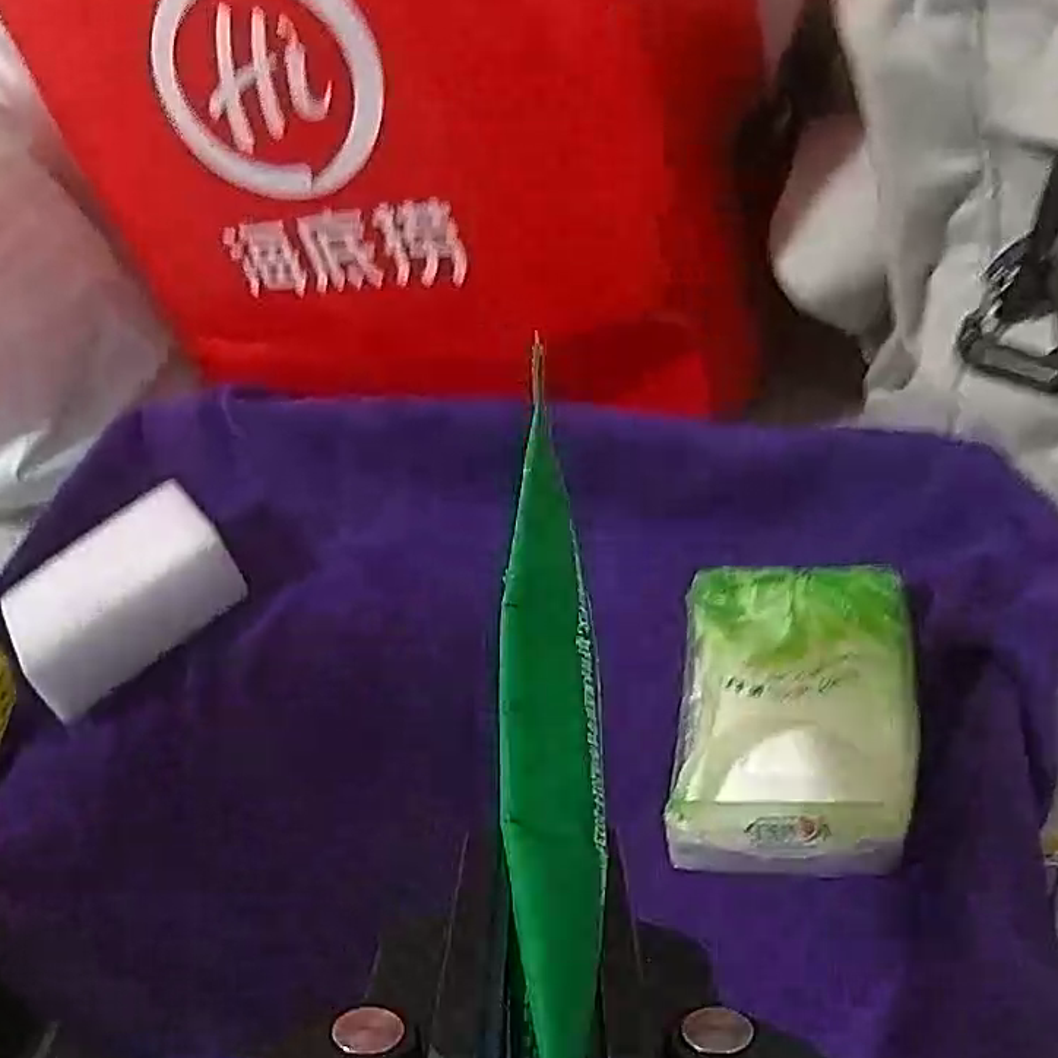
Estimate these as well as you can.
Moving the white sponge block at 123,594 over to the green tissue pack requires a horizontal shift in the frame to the right.
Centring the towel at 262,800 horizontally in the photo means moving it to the right.
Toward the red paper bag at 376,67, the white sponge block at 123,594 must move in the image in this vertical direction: up.
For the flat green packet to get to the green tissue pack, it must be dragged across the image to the right.
